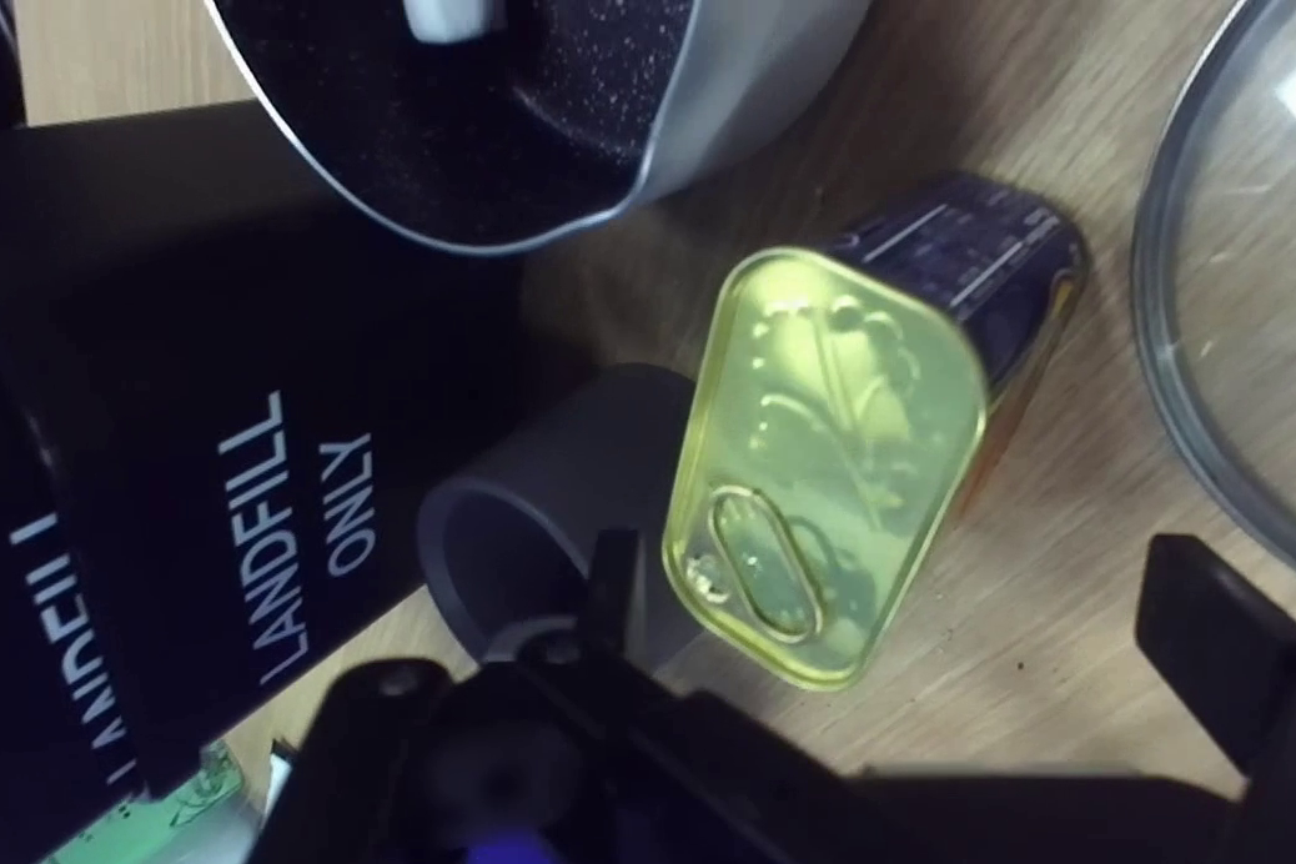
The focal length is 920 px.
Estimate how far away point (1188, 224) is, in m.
0.194
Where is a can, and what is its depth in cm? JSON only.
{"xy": [885, 332], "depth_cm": 15.2}
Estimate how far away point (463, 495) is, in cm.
26.6
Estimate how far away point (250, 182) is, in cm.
25.2
